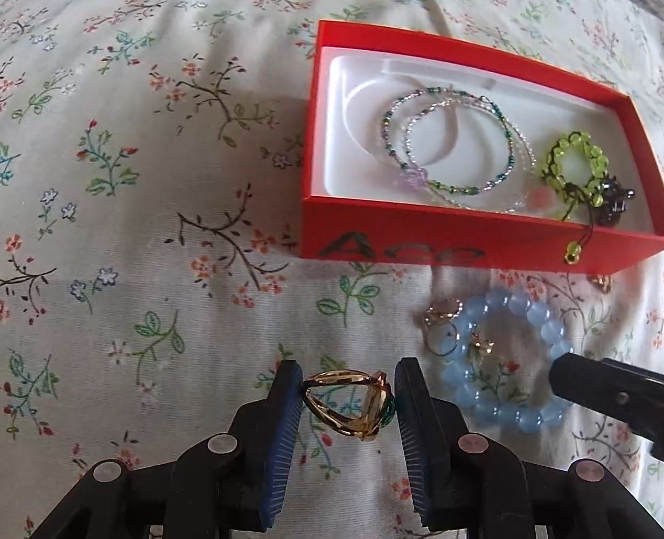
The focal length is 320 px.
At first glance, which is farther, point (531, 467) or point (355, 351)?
point (355, 351)

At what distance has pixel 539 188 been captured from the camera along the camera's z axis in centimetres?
14.8

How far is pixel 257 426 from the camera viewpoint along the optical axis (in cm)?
8.6

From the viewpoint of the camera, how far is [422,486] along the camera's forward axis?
70 millimetres

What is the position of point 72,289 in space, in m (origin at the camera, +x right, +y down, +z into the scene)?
(-0.115, 0.009, 0.141)

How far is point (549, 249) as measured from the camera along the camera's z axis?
14.8cm

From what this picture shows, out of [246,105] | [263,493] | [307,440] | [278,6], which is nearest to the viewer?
[263,493]

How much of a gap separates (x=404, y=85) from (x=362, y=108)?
0.088 ft

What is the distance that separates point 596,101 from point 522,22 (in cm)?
18.3

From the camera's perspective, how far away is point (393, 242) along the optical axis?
148 millimetres

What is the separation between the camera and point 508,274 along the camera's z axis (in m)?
0.176

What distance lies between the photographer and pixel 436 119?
0.524 ft

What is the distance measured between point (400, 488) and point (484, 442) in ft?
0.281

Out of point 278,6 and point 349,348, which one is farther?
point 278,6

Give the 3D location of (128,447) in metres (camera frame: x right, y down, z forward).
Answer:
(-0.085, 0.073, 0.130)

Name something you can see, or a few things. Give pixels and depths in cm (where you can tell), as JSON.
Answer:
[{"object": "gold ring", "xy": [348, 402]}, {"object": "pale blue bead bracelet", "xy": [514, 362]}, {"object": "lime green bead bracelet", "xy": [574, 167]}, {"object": "red box", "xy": [456, 239], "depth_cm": 14.2}]

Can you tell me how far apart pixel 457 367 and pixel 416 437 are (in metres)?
0.088

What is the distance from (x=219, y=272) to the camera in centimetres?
15.8
